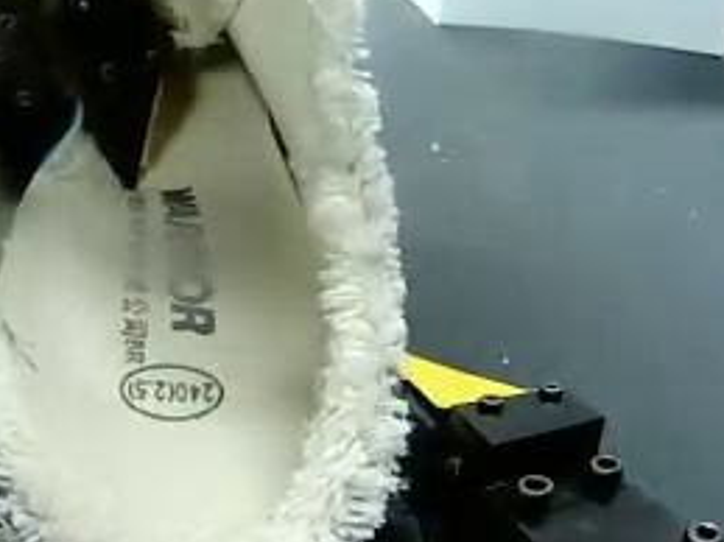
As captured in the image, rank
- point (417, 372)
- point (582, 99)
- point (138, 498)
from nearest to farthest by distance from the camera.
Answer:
1. point (138, 498)
2. point (417, 372)
3. point (582, 99)

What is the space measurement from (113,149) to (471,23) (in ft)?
0.83

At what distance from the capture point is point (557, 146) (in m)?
0.23

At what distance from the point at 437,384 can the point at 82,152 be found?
9.4 centimetres

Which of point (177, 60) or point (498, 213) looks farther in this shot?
point (498, 213)

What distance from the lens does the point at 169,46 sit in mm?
128

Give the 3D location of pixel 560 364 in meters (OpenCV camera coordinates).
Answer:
(0.055, 0.026, 0.153)

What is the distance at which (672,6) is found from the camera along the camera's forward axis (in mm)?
358

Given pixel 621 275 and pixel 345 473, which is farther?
pixel 621 275

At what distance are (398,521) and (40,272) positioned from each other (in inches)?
3.47

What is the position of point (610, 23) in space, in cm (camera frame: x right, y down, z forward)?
(17.8, -15.0, 35.0)

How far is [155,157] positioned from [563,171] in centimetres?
15.8

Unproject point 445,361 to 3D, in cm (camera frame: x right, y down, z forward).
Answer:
(2.2, 2.3, 14.6)

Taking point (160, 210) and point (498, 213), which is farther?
point (498, 213)

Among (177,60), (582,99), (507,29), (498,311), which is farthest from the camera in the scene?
(507,29)

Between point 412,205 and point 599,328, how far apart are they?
0.07 meters

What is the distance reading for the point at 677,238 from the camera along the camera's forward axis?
20.6cm

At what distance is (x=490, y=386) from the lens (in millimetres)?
100

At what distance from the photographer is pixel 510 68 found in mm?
282

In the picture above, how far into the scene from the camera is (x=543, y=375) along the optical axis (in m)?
0.15

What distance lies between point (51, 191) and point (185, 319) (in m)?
0.04

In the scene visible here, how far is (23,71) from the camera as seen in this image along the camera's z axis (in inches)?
4.34

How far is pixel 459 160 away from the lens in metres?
0.21
